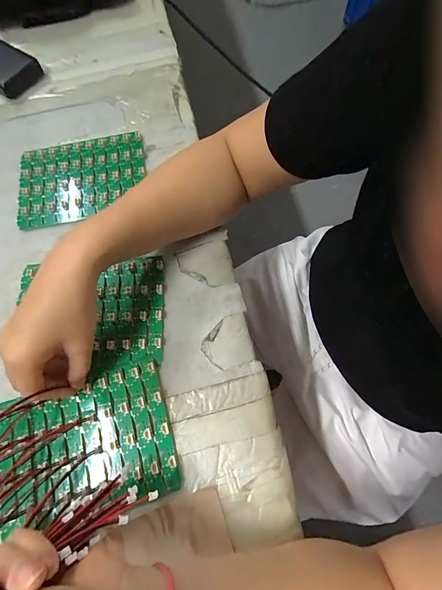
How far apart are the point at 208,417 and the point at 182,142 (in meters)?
0.350

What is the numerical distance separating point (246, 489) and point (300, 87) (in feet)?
1.203

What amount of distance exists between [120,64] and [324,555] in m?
0.656

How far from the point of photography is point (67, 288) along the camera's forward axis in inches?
10.46

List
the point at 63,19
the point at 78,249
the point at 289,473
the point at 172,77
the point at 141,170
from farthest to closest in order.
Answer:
1. the point at 63,19
2. the point at 172,77
3. the point at 141,170
4. the point at 289,473
5. the point at 78,249

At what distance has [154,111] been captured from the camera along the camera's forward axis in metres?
0.459

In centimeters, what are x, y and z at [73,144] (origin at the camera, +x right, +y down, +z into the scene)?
(-19.9, -20.4, 43.8)

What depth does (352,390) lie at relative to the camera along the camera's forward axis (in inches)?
19.65

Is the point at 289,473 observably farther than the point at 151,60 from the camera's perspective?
No

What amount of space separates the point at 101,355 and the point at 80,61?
1.517 feet

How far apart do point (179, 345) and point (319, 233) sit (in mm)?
379

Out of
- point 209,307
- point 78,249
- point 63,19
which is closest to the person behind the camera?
point 78,249

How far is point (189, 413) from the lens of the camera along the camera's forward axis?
1.049ft

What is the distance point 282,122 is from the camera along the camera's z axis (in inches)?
12.22

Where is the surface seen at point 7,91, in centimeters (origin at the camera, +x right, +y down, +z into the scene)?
(-31.8, -30.4, 48.3)

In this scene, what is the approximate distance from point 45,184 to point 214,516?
1.397 ft

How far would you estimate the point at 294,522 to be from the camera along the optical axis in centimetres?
29.4

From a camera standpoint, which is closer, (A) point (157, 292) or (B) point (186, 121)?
(A) point (157, 292)

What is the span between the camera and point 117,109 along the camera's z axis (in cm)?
45.8

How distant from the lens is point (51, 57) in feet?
1.628

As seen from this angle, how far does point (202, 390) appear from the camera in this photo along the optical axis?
12.88 inches

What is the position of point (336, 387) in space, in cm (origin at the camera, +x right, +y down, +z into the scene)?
(18.1, 14.4, 50.6)

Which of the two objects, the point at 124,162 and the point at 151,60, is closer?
the point at 124,162
